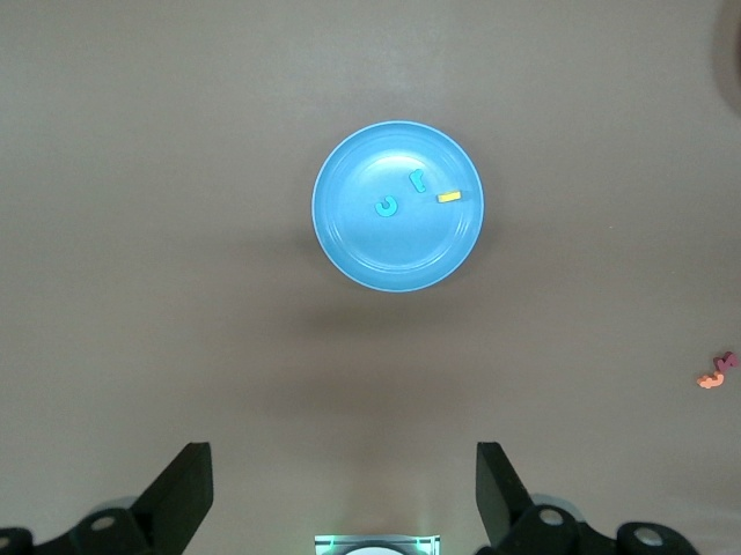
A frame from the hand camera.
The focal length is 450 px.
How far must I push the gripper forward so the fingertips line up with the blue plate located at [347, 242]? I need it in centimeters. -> 39.2 cm
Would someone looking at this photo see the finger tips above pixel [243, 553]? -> yes
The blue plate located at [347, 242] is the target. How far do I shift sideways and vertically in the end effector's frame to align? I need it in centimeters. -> left 2.2 cm and up 7.7 cm
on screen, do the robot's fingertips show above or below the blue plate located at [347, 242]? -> below
